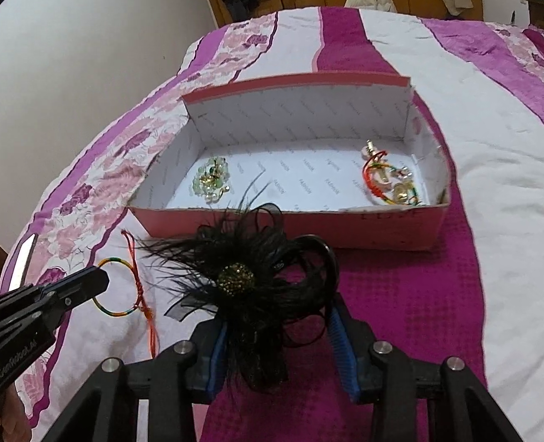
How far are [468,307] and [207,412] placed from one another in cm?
19.1

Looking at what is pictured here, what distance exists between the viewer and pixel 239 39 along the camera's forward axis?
36.28 inches

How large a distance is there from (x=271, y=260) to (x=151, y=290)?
0.534 feet

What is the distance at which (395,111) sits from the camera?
0.24 m

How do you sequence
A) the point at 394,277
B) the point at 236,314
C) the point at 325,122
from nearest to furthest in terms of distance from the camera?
the point at 236,314 < the point at 394,277 < the point at 325,122

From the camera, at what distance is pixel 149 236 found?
0.25 meters

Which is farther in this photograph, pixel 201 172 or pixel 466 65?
pixel 466 65

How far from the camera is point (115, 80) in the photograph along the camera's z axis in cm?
143.0

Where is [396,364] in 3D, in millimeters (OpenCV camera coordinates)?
(37, 42, 60)

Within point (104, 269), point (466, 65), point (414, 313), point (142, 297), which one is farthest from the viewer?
point (466, 65)

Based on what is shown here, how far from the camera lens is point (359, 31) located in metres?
0.77

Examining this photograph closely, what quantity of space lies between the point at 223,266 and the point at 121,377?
0.188ft

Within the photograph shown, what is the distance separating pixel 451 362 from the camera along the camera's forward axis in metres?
0.06

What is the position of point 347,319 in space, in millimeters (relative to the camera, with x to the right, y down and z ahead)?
(28, 36, 86)

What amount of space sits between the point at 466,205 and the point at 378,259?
0.10 m

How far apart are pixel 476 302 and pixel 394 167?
14.7cm

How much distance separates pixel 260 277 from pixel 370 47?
86.3 cm

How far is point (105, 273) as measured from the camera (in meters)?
0.15

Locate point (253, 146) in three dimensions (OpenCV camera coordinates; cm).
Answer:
(-2.5, -9.6, 31.9)

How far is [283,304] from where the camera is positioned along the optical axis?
0.290ft

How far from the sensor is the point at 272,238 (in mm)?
99

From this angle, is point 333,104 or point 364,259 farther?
point 333,104

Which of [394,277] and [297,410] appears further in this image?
[394,277]
